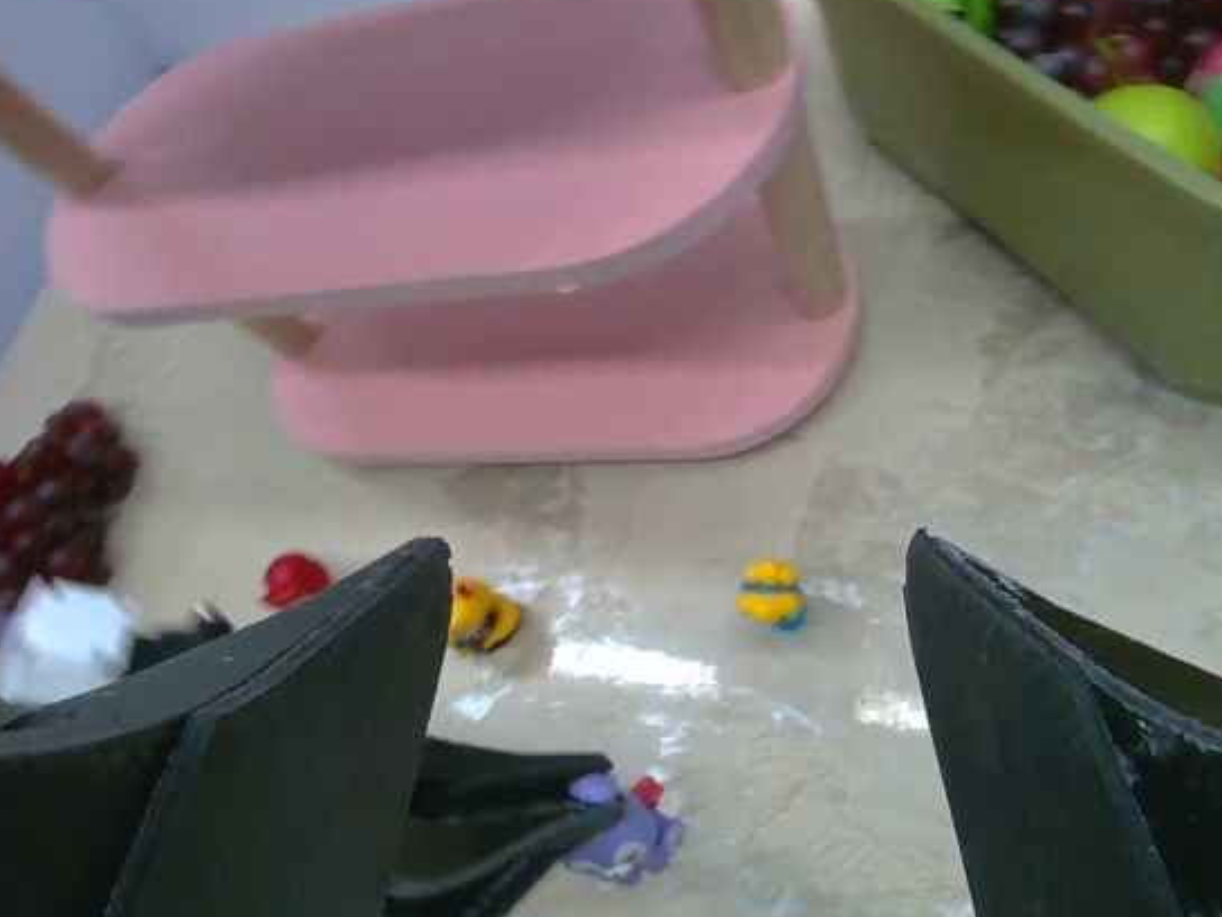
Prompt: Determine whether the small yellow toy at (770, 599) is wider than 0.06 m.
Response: no

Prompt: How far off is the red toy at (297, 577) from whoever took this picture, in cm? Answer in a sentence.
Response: The camera is separated from the red toy at (297, 577) by 49 cm.

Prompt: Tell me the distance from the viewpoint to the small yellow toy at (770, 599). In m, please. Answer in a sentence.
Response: The distance from the camera to the small yellow toy at (770, 599) is 0.41 m.

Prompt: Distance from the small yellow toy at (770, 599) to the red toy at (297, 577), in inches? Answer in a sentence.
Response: As the crow flies, the red toy at (297, 577) to the small yellow toy at (770, 599) is 11 in.

